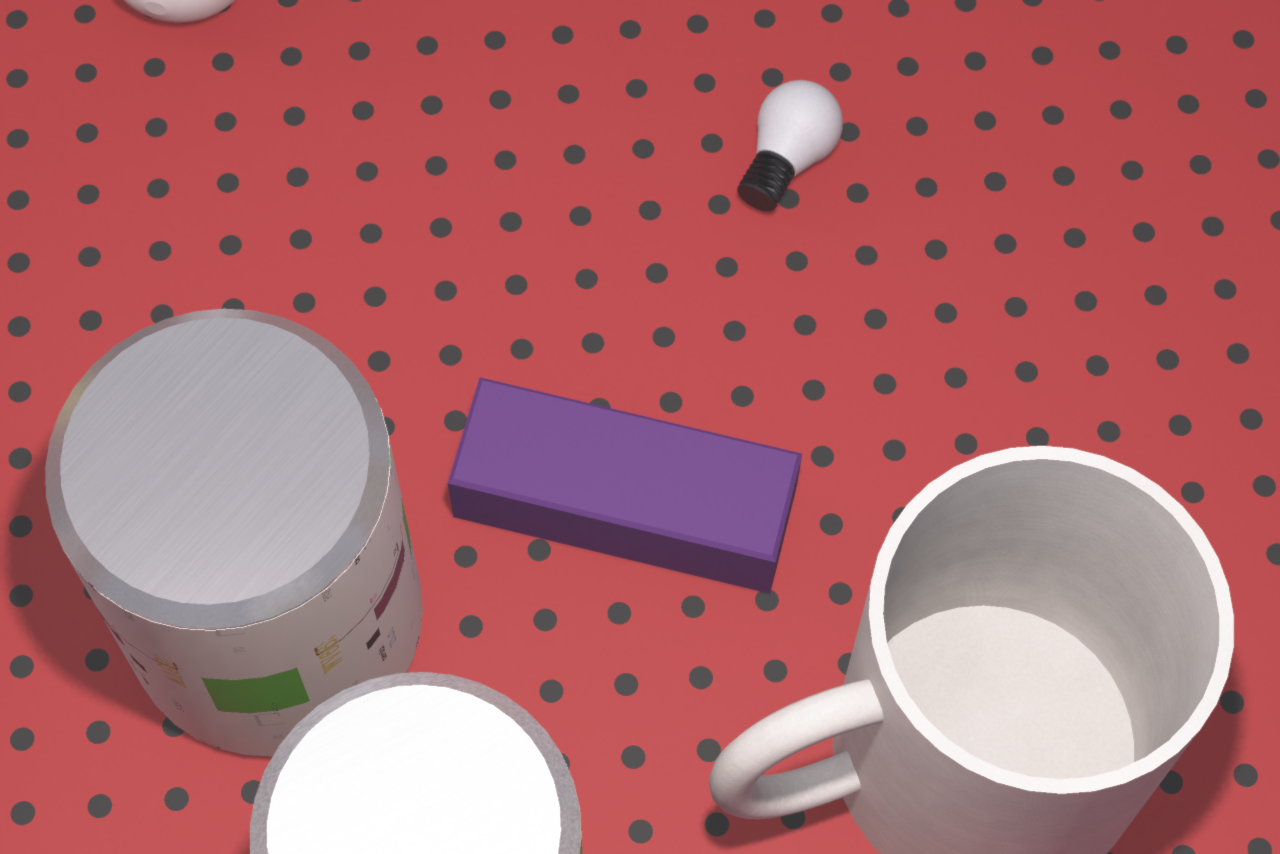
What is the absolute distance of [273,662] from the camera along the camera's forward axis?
58.1 centimetres

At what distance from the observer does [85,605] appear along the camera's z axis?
66.7 centimetres

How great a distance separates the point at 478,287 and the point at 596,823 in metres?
0.149

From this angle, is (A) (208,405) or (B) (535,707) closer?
(A) (208,405)

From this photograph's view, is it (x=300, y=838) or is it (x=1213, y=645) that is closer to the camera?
(x=300, y=838)

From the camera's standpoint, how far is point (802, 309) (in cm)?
69.9

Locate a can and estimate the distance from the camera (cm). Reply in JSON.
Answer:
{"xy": [236, 522], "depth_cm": 55.8}

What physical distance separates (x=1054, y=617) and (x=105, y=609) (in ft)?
0.774

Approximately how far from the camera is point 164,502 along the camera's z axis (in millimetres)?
560

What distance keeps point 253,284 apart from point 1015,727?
0.757ft

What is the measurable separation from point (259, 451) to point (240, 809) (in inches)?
4.81

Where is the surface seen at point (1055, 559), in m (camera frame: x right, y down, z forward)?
(0.099, 0.031, 0.626)

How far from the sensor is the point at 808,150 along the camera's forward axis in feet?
2.294

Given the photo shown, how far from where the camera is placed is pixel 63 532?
1.837ft

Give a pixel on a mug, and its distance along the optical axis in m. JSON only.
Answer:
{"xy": [1012, 663], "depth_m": 0.658}

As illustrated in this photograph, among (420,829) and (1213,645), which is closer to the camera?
(420,829)

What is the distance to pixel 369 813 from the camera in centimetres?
52.3

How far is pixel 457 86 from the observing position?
724 millimetres

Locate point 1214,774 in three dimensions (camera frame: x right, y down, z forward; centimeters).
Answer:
(14.2, 8.6, 65.2)
